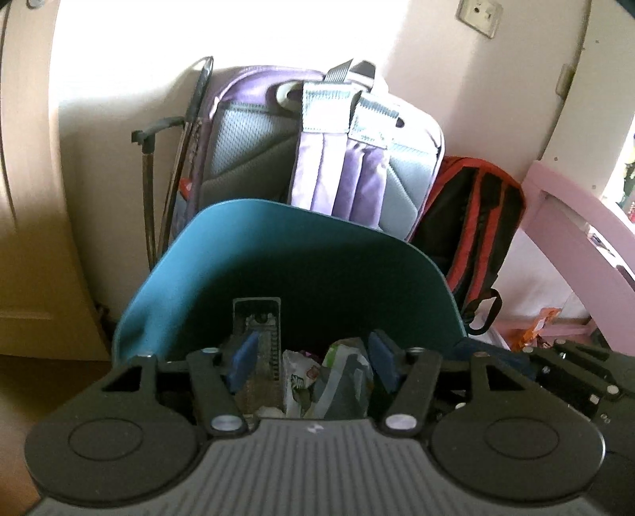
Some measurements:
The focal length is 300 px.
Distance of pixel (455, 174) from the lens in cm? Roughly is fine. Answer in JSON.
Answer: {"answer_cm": 46}
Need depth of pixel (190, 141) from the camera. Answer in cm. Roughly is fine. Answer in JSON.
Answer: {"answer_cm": 43}
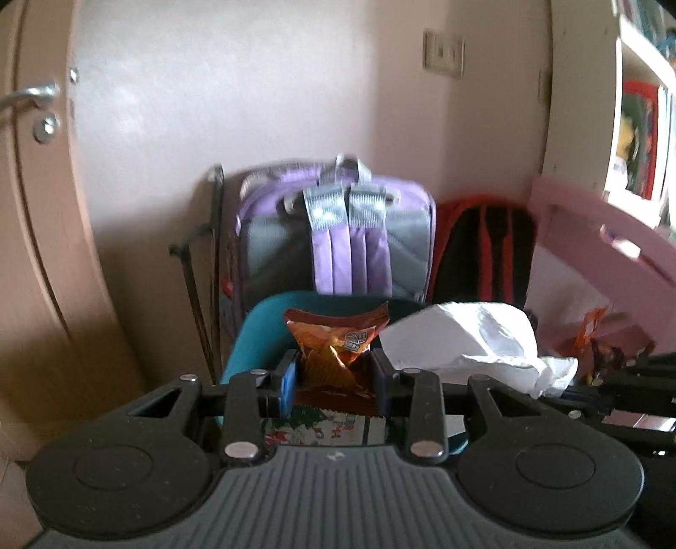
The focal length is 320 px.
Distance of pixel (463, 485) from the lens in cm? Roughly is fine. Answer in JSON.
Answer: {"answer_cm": 5}
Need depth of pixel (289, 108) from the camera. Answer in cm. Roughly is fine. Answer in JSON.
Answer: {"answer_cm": 49}
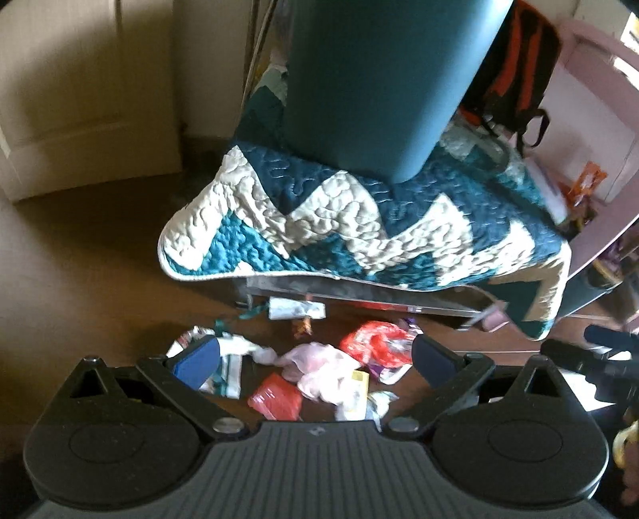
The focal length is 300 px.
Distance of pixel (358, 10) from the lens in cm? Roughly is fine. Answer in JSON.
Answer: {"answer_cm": 20}
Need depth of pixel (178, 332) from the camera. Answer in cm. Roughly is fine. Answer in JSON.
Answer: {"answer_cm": 60}
